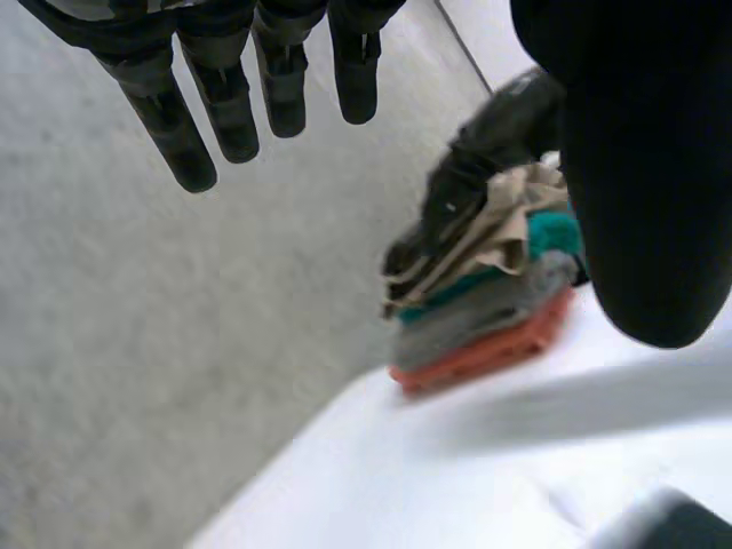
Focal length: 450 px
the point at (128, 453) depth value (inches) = 23
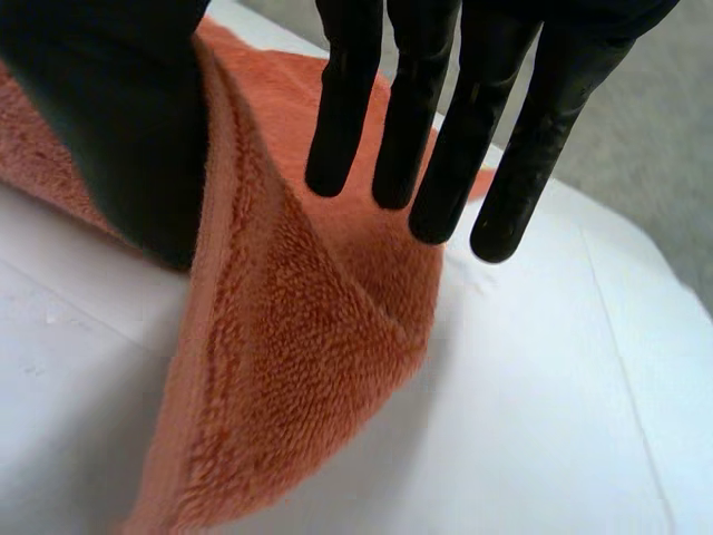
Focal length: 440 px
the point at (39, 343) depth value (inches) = 5
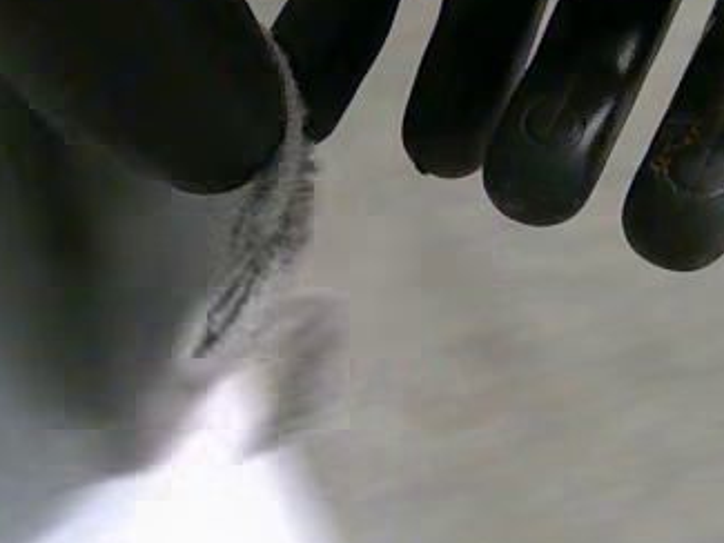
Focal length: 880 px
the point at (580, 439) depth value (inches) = 22
